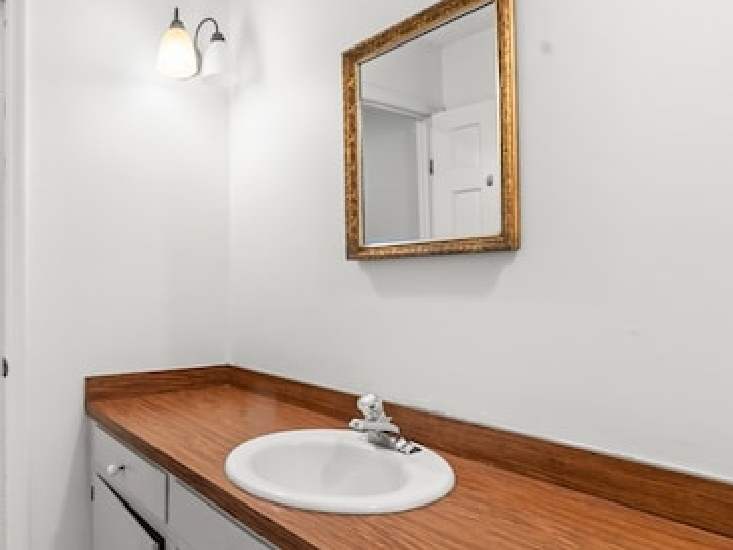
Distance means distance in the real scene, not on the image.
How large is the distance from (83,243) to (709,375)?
1.59 meters

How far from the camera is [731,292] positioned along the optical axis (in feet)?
3.29

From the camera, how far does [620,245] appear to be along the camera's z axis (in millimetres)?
1117

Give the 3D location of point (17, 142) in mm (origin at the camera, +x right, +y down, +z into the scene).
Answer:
(-1038, -393, 1562)

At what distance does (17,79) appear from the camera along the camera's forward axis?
1558 mm

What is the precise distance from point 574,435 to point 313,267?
0.85 m

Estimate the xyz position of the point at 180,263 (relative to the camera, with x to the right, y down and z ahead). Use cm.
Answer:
(-65, -4, 195)

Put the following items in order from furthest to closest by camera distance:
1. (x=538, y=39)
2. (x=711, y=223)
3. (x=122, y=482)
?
(x=122, y=482)
(x=538, y=39)
(x=711, y=223)

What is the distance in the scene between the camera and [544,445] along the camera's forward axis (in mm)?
1217

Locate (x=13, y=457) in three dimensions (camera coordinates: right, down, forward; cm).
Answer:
(-104, 54, 159)

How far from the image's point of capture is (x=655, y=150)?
1072 millimetres

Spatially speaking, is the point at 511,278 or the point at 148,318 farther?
the point at 148,318

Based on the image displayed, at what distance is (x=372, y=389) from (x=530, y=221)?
0.61m

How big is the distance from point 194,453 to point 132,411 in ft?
1.57

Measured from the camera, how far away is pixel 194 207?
1988 mm

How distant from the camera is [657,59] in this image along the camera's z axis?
3.49ft

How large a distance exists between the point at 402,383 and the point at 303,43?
3.47 ft

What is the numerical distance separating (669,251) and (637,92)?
282 millimetres

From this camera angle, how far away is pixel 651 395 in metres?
1.09

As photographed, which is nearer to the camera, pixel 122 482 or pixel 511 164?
pixel 511 164

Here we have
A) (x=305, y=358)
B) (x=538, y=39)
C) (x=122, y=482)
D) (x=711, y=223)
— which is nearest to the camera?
(x=711, y=223)

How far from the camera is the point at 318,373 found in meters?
1.74

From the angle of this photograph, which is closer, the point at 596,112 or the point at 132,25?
the point at 596,112
